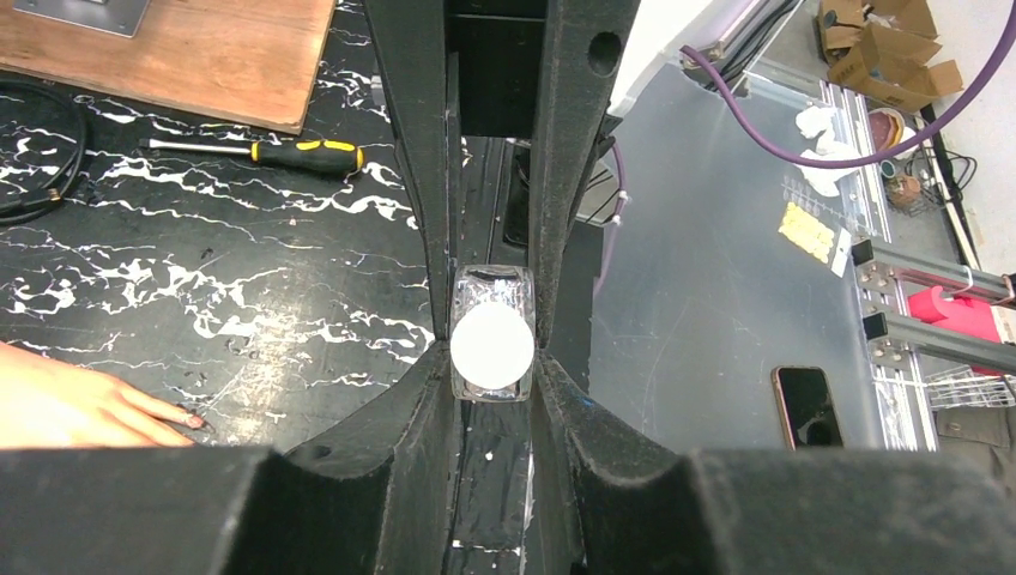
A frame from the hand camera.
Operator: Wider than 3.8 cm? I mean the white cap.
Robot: No.
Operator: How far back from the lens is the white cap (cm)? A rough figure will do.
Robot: 10 cm or so.
